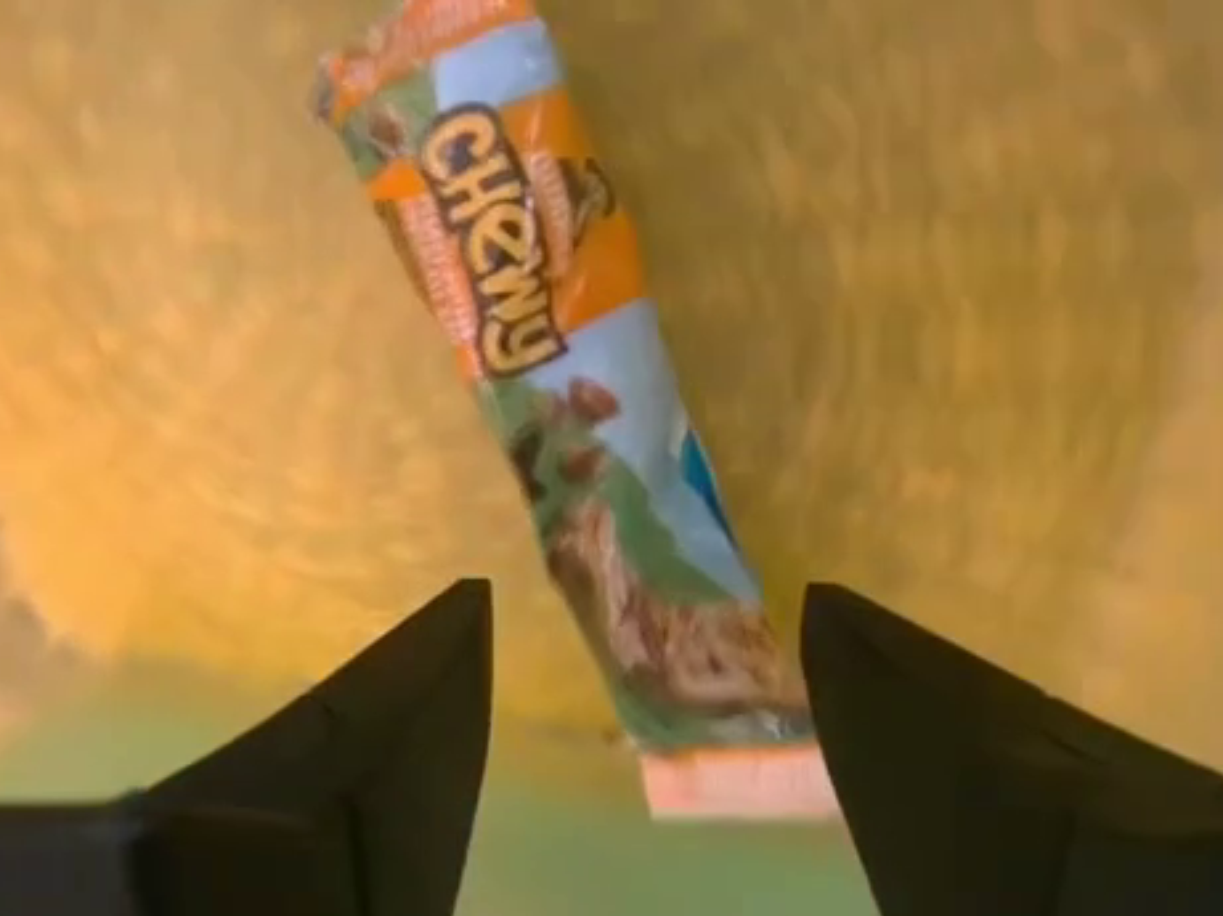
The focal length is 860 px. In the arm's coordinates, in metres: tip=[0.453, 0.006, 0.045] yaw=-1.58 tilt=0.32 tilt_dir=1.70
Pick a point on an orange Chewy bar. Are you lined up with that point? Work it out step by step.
Orange Chewy bar: pixel (574, 423)
Going straight down, the gripper lands at: (689, 545)
Error right in the picture: about -0.016 m
Error up in the picture: about 0.020 m
Picture right, in the arm's axes = (cos(yaw), sin(yaw)) = (cos(-1.58), sin(-1.58)) = (-0.009, -1.000)
Picture up, in the arm's axes = (-sin(yaw), cos(yaw)) = (1.000, -0.009)
Move = error right * picture right + error up * picture up = -0.016 * (-0.009, -1.000) + 0.020 * (1.000, -0.009) = (0.020, 0.016) m
Target = tip + move = (0.453, 0.006) + (0.020, 0.016) = (0.473, 0.022) m
Length of the move = sqrt(0.020^2 + 0.016^2) = 0.026 m
Lined up (within 0.02 m)? 0.026 >= 0.02, so no
